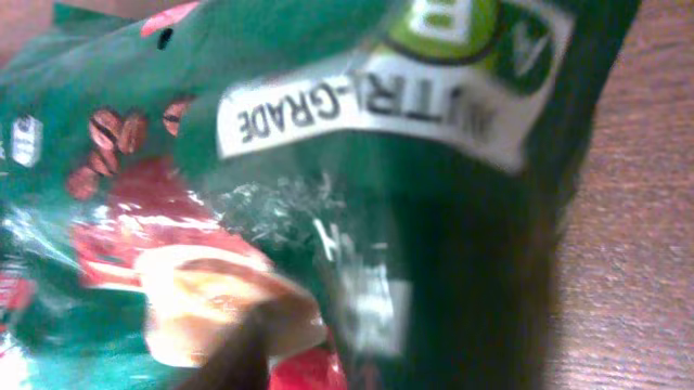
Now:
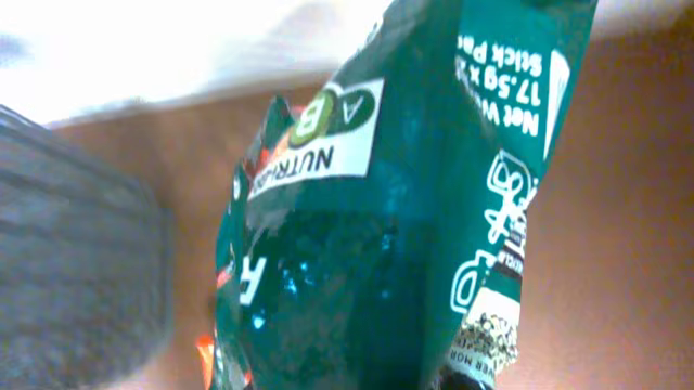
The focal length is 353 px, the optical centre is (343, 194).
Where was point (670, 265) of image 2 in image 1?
out of view
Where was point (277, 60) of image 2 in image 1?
out of view
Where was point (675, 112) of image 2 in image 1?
out of view
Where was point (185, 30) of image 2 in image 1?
out of view
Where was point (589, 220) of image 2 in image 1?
out of view
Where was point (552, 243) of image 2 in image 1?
out of view
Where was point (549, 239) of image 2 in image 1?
out of view
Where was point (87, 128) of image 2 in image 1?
out of view
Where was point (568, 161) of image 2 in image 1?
out of view
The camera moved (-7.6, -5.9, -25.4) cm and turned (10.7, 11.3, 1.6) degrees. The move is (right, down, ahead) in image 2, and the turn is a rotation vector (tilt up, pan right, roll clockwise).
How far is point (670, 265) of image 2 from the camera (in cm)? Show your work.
In image 1: out of view, so can't triangulate
Depth by eye ≈ 33.0 cm
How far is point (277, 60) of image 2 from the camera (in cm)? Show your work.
In image 1: out of view, so can't triangulate
Depth by eye ≈ 45.9 cm
